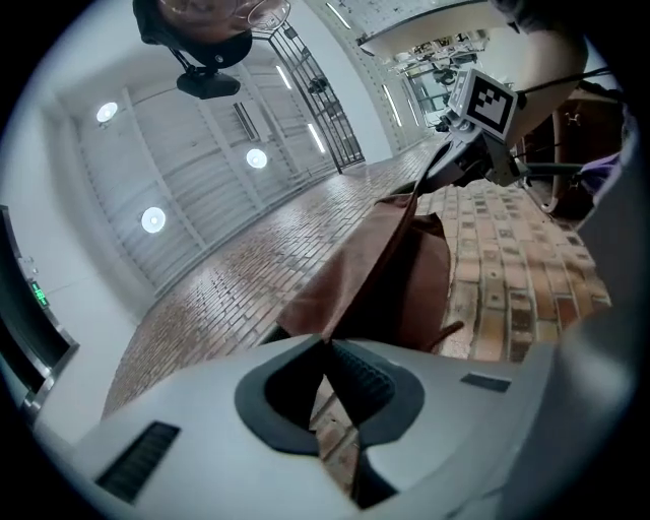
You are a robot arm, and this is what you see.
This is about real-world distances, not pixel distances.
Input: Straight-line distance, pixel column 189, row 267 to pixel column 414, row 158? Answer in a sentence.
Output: I get 4.75 m.
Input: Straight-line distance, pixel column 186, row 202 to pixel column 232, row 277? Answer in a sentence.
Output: I get 3.64 m.
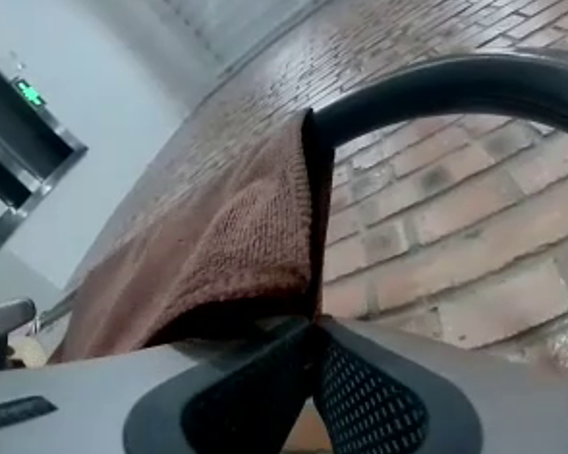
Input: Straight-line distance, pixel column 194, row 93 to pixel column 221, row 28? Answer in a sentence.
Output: I get 1.08 m.
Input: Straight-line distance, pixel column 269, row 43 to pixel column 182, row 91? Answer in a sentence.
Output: I get 1.35 m.
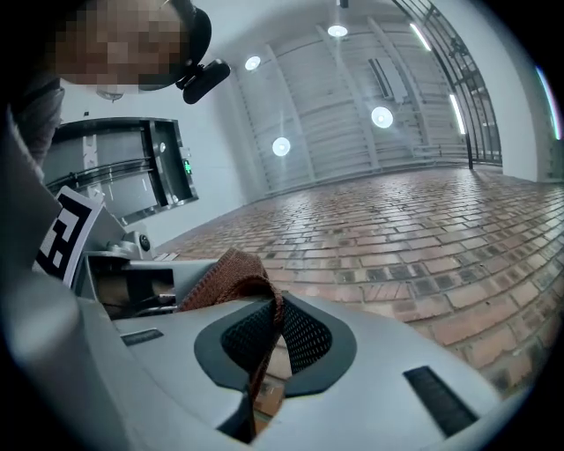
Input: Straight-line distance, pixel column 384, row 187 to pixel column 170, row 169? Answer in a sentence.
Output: I get 3.58 m.
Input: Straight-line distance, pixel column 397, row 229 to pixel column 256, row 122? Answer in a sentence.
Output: I get 5.13 m.
